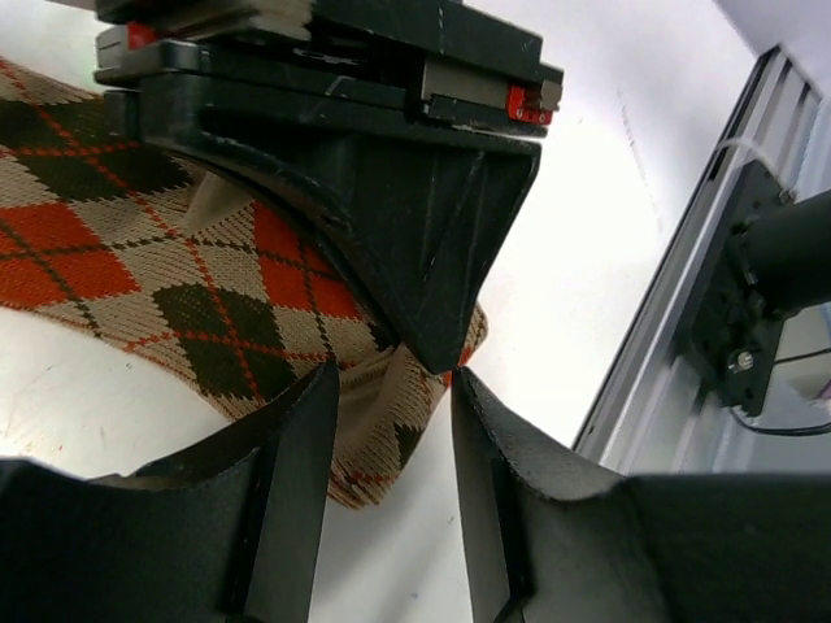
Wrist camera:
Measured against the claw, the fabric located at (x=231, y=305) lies left.
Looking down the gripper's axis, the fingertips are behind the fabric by three centimetres.
